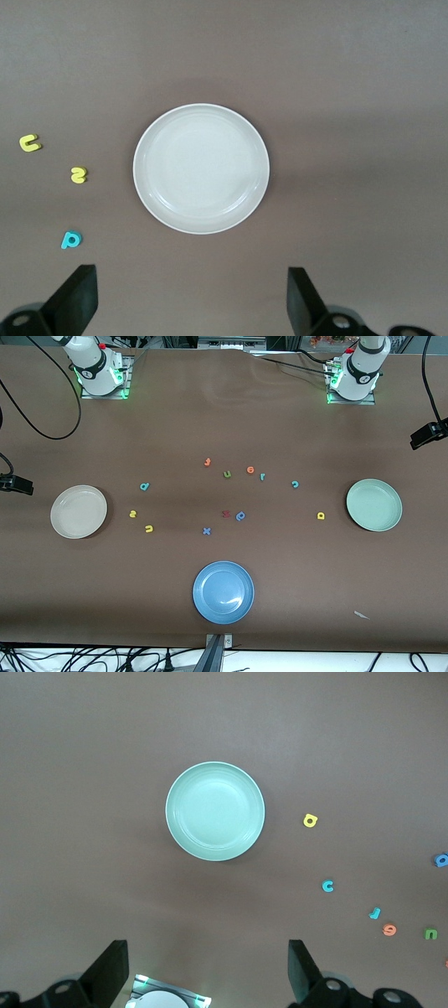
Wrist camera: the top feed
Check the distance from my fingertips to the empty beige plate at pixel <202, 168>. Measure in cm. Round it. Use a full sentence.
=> Distance from the claw tips to the empty beige plate at pixel <202, 168> is estimated at 33 centimetres.
